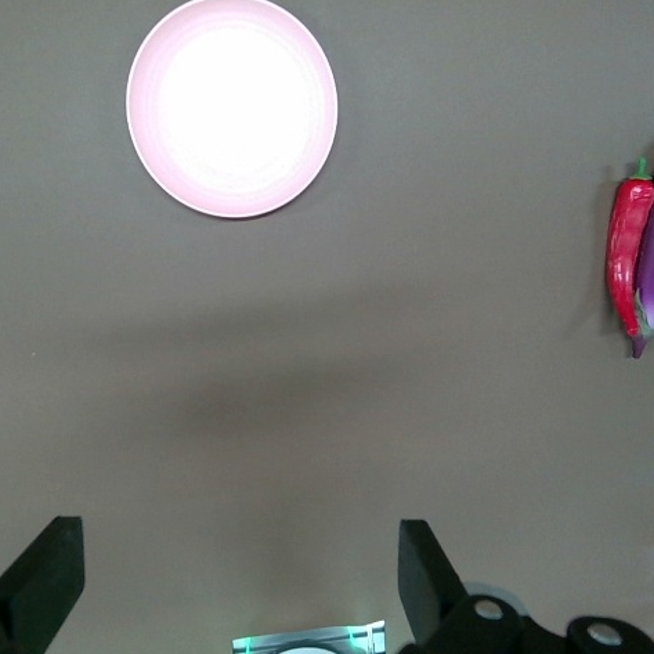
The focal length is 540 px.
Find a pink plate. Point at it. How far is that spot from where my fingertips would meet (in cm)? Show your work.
Where the fingertips would meet: pixel (243, 530), depth ≈ 16.4 cm
Pink plate: pixel (231, 101), depth ≈ 51.2 cm
Forward = object depth − fingertip depth = 51.2 − 16.4 = 34.8 cm
Right of the fingertips ≈ -3.3 cm
Down from the fingertips ≈ -27.9 cm
Distance = √(forward² + right² + down²) = √(34.8² + (-3.3)² + (-27.9)²) = 44.7 cm
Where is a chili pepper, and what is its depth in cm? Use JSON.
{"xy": [636, 194], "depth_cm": 53.7}
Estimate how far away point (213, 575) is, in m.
0.642
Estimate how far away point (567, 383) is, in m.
0.605
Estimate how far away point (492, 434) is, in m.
0.615
